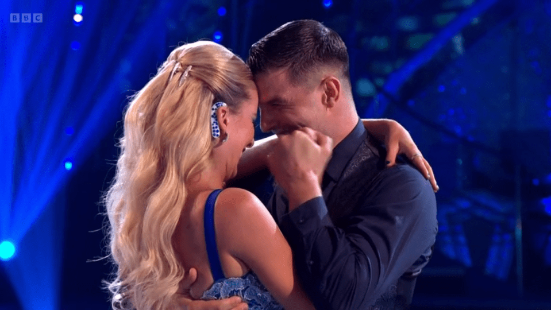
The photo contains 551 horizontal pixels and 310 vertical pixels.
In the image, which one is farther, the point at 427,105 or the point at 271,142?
the point at 427,105

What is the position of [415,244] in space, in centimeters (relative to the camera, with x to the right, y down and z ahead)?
(36, 23, 297)

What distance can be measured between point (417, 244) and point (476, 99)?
6.28 meters

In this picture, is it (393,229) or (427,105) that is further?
(427,105)

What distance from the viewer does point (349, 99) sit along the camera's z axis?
3506 millimetres

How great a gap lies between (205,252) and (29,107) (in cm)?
624

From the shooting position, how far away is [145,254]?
2840mm

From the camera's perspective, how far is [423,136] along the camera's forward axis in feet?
30.4

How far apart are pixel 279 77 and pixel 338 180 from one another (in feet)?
1.11

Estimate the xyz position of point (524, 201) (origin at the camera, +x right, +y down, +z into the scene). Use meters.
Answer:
(1.92, 0.36, 8.94)

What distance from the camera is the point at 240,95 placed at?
9.93 feet

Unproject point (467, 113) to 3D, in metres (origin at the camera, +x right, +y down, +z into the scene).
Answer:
(1.52, -0.32, 9.15)

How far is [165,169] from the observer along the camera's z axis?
284 cm

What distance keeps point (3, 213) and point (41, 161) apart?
489mm

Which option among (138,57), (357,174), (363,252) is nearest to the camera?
(363,252)

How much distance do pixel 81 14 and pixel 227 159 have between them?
6119 millimetres

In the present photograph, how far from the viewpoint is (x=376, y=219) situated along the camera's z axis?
2.87 metres

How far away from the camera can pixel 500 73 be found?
912 centimetres

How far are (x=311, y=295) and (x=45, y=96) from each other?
6.37m

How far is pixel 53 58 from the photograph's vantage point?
8797mm

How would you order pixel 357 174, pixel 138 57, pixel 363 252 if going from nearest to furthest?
pixel 363 252 → pixel 357 174 → pixel 138 57

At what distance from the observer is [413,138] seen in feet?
30.6

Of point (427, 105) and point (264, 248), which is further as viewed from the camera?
point (427, 105)
